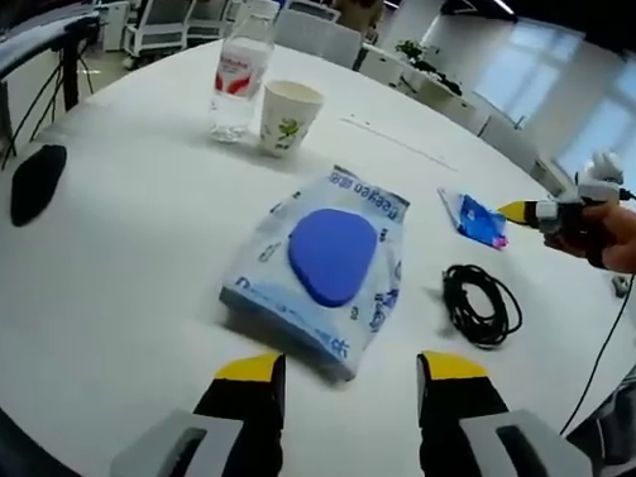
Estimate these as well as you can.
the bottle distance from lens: 205 mm
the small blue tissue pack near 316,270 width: 131 mm
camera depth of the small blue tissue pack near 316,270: 205 mm
